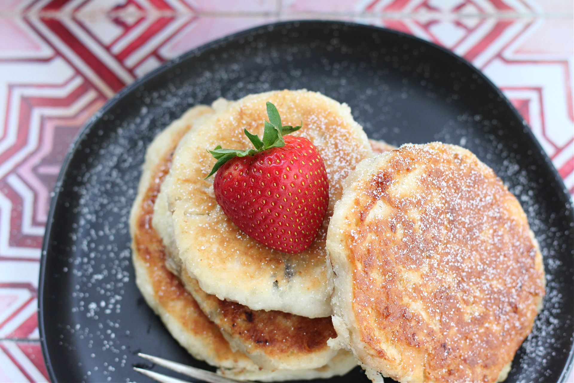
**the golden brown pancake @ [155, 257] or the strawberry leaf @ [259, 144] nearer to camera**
The strawberry leaf is the nearer one.

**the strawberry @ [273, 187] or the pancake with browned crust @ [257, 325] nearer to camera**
The strawberry is the nearer one.

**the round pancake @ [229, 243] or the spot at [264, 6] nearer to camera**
The round pancake @ [229, 243] is the nearer one.

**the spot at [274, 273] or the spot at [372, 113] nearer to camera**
The spot at [274, 273] is the nearer one.

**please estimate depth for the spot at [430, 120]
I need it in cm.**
Depth: 31.2 centimetres.

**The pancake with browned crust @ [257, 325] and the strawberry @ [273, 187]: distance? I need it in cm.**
approx 6.0 centimetres

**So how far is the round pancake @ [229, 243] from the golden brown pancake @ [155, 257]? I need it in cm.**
About 4.3 centimetres apart.

